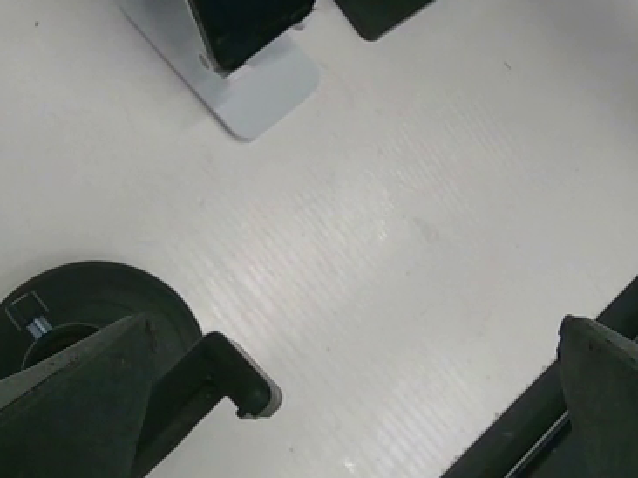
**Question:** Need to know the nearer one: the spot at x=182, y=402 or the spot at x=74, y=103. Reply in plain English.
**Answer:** Of the spot at x=182, y=402 and the spot at x=74, y=103, the one in front from the camera's view is the spot at x=182, y=402.

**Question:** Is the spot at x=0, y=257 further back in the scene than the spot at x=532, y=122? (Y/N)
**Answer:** N

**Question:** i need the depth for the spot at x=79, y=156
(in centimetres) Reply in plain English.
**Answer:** The z-distance from the camera to the spot at x=79, y=156 is 37.5 cm.

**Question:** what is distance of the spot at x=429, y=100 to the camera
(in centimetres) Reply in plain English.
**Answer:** The estimated depth of the spot at x=429, y=100 from the camera is 43.7 cm.

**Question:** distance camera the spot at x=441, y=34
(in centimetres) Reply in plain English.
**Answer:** From the lens, the spot at x=441, y=34 is about 44.8 cm away.

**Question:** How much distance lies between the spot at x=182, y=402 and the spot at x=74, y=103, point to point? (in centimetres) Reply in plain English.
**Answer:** The straight-line distance between the spot at x=182, y=402 and the spot at x=74, y=103 is 25.2 cm.

